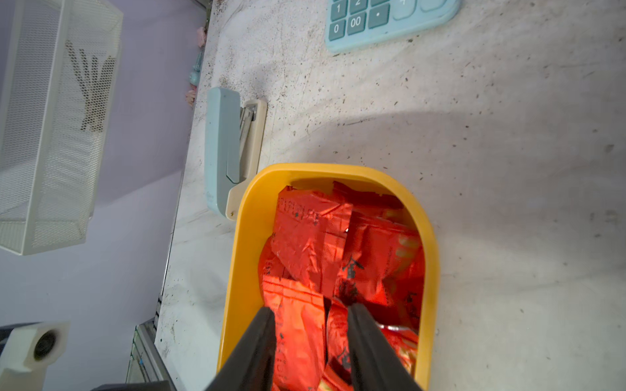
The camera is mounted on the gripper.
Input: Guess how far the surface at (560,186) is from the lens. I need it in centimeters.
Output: 12.8 centimeters
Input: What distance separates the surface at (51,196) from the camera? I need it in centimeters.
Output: 28.0 centimeters
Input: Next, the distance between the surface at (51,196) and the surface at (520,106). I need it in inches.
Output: 19.3 inches
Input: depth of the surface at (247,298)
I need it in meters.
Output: 0.214 meters
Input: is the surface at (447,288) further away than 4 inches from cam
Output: Yes
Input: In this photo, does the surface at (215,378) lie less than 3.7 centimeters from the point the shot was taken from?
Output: No
